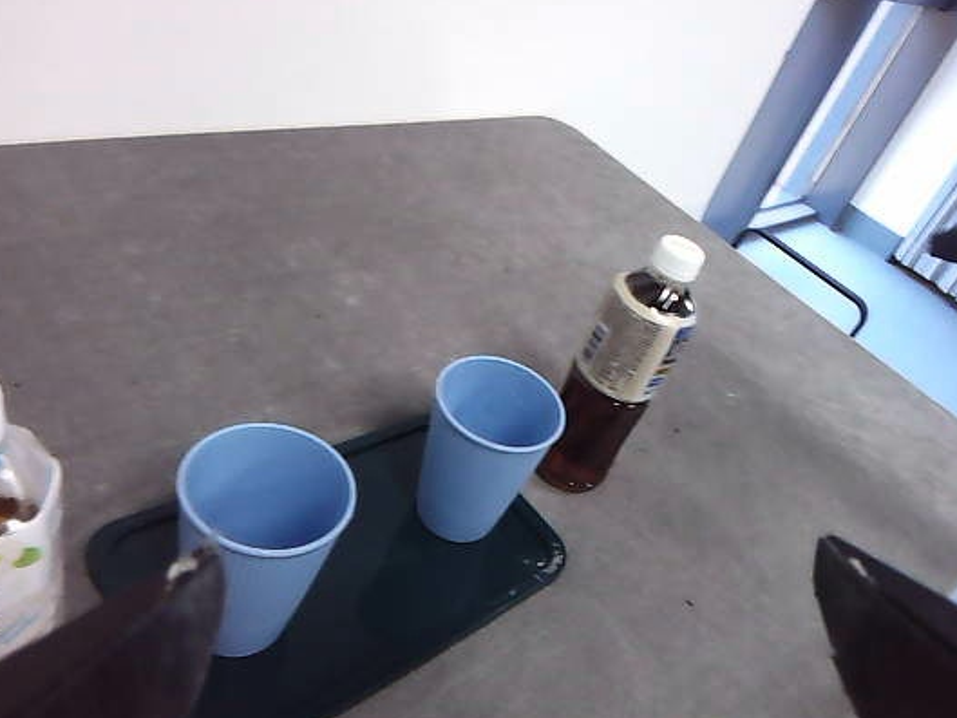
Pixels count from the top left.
If the dark bottle at (x=626, y=369) tows the cups behind it, which way is the pair heading in the image, right or left? Right.
When the dark bottle at (x=626, y=369) is pulled away from the cups, which side of the dark bottle at (x=626, y=369) goes first, right or left? Right.
Which of the cups or the dark bottle at (x=626, y=369) has the larger y coordinate if y increases downward in the image? The cups.
